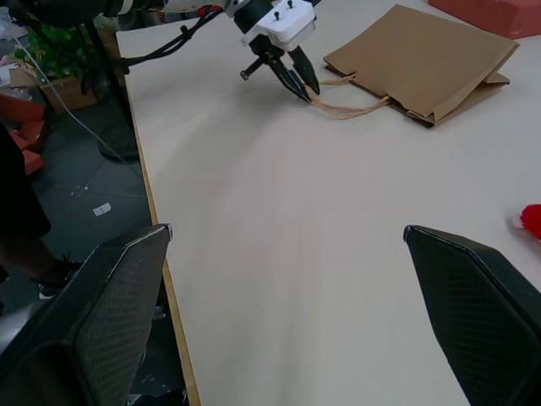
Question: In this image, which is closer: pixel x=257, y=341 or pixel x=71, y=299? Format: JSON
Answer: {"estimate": "pixel x=71, y=299"}

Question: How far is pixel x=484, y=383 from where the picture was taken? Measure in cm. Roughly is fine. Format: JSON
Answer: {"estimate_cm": 7}

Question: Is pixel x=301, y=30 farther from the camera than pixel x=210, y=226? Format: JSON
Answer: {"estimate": true}

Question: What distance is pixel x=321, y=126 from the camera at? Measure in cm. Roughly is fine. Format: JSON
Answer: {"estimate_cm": 39}

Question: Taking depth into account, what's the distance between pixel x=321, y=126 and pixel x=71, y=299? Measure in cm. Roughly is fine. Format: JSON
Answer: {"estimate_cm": 36}

